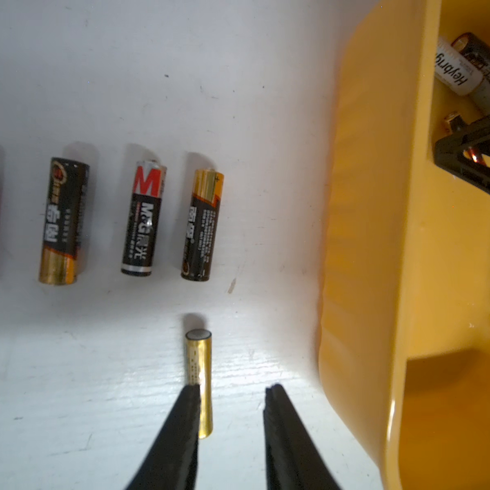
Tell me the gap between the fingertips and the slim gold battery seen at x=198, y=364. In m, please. ~0.040 meters
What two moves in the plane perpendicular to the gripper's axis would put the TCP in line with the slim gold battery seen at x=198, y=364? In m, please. 0.017 meters left, 0.020 meters down
